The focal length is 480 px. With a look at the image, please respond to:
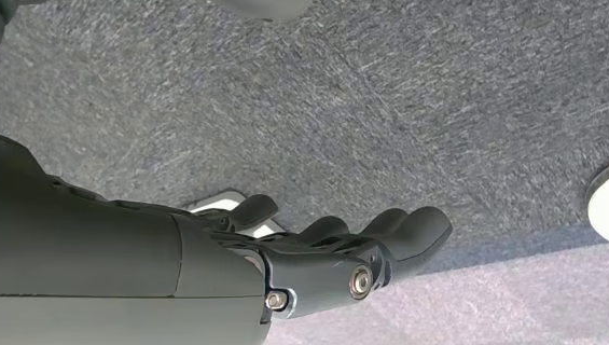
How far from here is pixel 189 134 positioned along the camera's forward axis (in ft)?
4.068

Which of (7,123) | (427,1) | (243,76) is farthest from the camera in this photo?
(7,123)

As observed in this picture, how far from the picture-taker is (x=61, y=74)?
121.9cm

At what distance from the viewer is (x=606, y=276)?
1.189 meters

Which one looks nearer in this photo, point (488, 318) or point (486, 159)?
point (486, 159)

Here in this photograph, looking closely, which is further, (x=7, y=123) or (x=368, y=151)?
(x=7, y=123)

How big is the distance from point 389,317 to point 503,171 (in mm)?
905

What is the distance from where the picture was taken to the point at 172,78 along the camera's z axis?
1.095m

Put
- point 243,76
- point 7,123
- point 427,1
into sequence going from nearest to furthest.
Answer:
1. point 427,1
2. point 243,76
3. point 7,123

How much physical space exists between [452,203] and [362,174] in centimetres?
22.2

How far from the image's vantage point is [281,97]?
1.035 metres

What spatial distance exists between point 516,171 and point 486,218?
188mm

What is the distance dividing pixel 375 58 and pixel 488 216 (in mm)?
506

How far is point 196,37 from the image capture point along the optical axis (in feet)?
3.201

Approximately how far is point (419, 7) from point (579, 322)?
1.137m

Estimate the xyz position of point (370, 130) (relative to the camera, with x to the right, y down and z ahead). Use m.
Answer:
(0.142, -0.090, 1.031)

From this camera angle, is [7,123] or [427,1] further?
[7,123]

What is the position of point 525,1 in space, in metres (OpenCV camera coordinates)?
(0.339, -0.261, 0.707)

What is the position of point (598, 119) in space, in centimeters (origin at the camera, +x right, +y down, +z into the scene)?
(52.3, -9.4, 82.8)

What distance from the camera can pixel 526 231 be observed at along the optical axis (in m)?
1.140

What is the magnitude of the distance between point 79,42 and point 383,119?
71.5 cm

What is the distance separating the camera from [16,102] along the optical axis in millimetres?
1392

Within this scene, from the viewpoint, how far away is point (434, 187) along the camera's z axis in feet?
3.639
